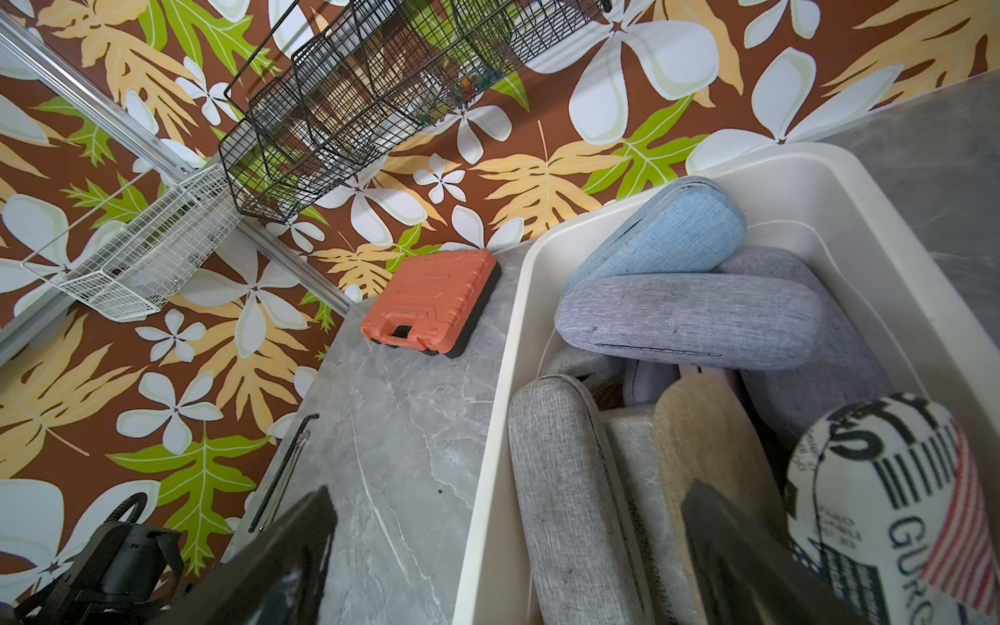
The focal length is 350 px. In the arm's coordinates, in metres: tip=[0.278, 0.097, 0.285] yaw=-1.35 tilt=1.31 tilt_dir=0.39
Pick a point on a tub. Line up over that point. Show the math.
Tub: at (502, 378)
Spot straight below the gripper: (641, 596)
Error right in the image ≈ -0.059 m
Error up in the image ≈ 0.123 m
Image right, in the arm's axes = (cos(yaw), sin(yaw)) = (cos(-1.35), sin(-1.35)) = (0.219, -0.976)
Image up, in the arm's axes = (-sin(yaw), cos(yaw)) = (0.976, 0.219)
Move = error right × image right + error up × image up = -0.059 × (0.219, -0.976) + 0.123 × (0.976, 0.219) = (0.107, 0.085) m
Target = tip + move = (0.278, 0.097) + (0.107, 0.085) = (0.385, 0.182) m
Length of the move = √(0.107² + 0.085²) = 0.137 m
Lined up before moving (within 0.02 m)? 0.137 ≥ 0.02, so no
